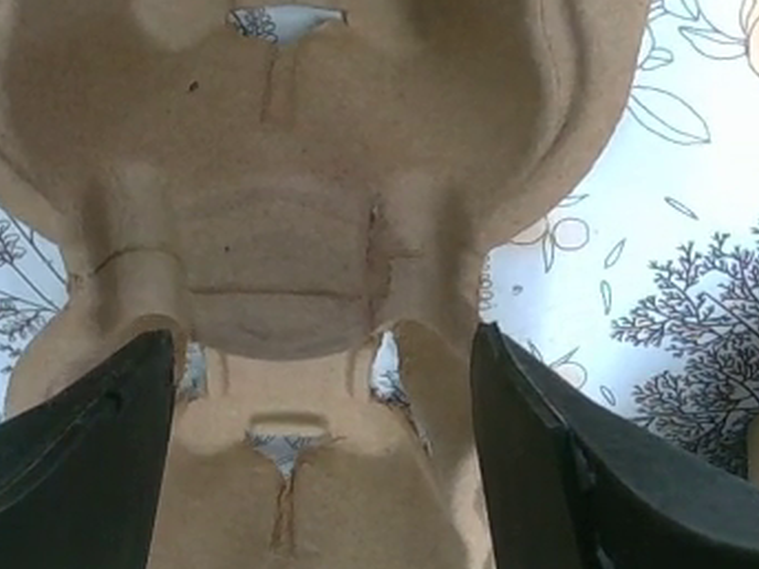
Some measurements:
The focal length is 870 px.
The straight-line distance between the gripper tips and the tan pulp cup carrier at [281, 206] is 2.6 cm.
